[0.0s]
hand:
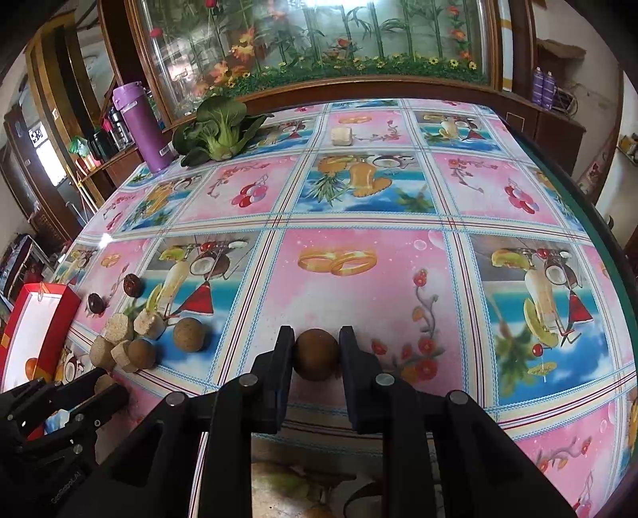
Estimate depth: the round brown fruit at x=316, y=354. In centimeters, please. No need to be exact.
About 11 centimeters
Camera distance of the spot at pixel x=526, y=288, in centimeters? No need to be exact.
About 12 centimeters
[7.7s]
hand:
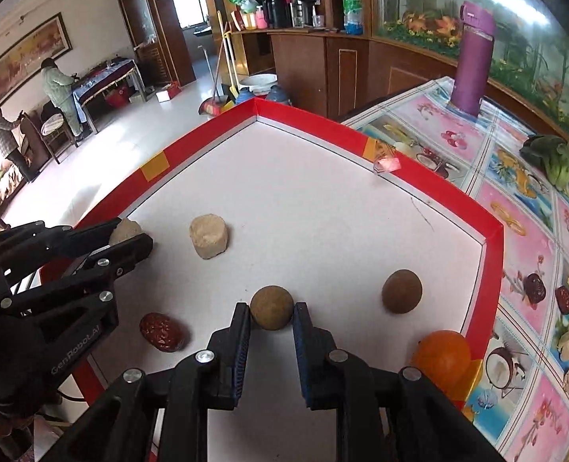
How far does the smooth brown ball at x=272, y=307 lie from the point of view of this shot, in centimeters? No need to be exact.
About 11 centimeters
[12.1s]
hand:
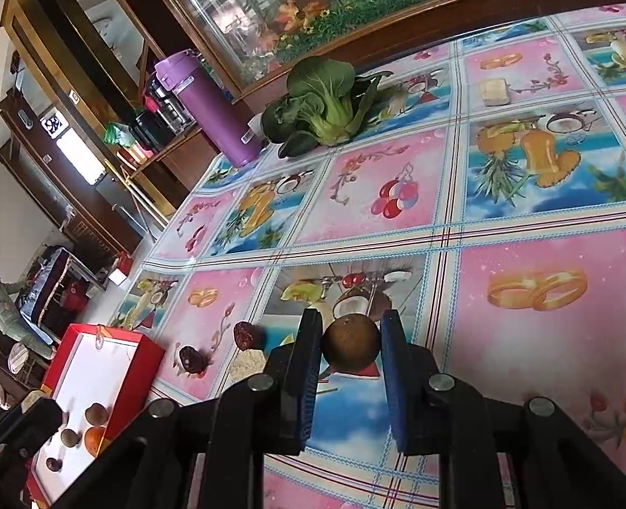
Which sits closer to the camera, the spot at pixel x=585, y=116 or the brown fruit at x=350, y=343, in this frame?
The brown fruit at x=350, y=343
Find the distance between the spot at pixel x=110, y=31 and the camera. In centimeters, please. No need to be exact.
About 353 centimeters
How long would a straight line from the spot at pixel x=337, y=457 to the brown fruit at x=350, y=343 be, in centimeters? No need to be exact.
About 8 centimeters
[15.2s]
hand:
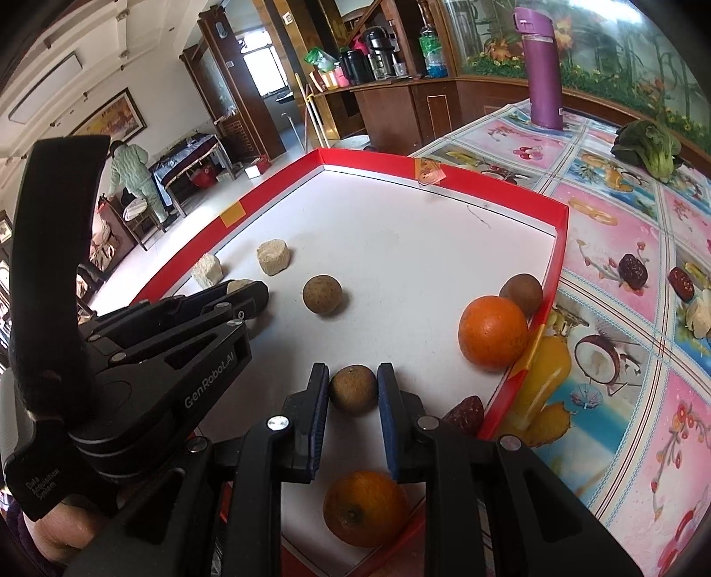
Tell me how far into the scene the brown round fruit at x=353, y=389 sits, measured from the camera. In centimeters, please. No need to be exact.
About 11 centimeters
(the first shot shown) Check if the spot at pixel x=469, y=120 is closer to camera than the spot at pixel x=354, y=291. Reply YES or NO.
NO
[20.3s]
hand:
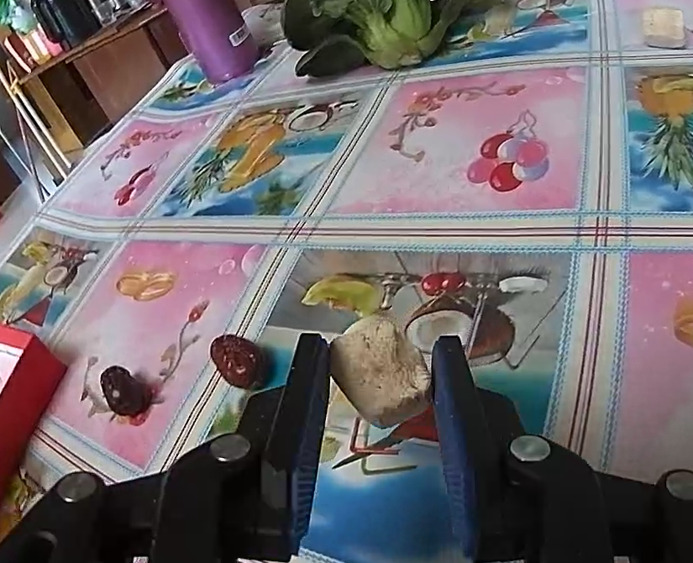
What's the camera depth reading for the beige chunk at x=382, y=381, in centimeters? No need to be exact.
About 12 centimeters
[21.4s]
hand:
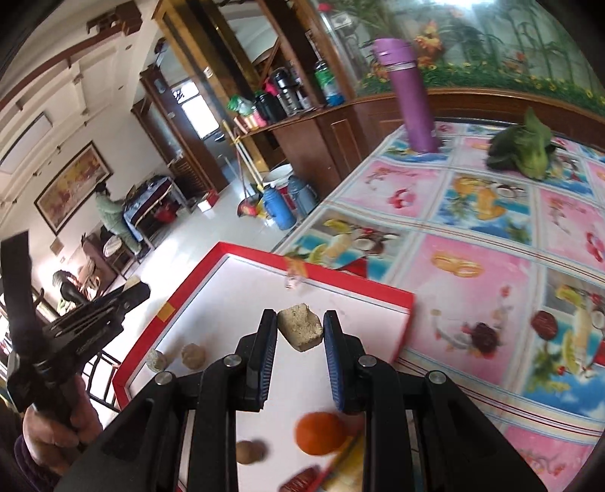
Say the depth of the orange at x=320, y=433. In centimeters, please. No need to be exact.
About 11 centimeters
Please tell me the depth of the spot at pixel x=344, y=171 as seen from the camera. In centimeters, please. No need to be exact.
About 145 centimeters
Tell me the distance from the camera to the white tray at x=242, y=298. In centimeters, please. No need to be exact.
About 26 centimeters
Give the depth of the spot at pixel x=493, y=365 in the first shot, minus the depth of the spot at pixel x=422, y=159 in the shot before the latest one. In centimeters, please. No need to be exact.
-16 centimeters
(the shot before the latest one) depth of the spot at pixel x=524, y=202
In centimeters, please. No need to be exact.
About 21 centimeters
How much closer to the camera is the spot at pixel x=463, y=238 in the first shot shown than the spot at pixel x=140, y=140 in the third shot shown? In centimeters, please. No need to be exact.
140 centimeters
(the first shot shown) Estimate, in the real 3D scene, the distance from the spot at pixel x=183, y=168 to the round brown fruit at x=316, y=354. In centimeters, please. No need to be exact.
About 42 centimeters
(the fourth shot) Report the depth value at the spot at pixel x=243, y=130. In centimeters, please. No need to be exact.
About 301 centimeters
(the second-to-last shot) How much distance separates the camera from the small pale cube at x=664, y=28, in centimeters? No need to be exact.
About 24 centimeters
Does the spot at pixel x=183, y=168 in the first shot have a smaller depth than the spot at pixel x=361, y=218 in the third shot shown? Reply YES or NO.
NO
